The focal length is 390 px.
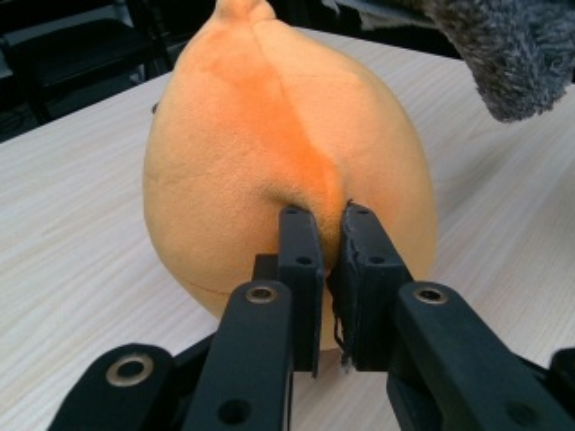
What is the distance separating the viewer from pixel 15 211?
0.291 metres

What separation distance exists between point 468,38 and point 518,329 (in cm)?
13.8

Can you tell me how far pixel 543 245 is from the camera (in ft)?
0.738

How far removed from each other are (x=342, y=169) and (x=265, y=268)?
34 mm

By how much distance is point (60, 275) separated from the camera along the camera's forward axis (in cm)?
23.8

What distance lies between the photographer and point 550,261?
8.50 inches

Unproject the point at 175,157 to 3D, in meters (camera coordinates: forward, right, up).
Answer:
(0.109, -0.031, 0.016)

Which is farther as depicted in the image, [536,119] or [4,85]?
[4,85]

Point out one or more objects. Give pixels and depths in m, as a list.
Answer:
- orange plush [286,153]: 0.100 m

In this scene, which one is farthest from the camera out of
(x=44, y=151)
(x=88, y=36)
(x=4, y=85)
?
(x=4, y=85)

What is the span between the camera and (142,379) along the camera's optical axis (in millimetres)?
55

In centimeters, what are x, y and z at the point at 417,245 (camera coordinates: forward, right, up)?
(13.7, 4.6, -1.0)

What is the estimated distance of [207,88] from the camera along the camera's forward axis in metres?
0.102

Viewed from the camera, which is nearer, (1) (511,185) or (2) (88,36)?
(1) (511,185)

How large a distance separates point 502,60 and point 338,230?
0.124 metres

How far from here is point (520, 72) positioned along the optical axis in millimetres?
165

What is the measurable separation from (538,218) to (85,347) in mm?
273

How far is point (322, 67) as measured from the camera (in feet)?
0.361
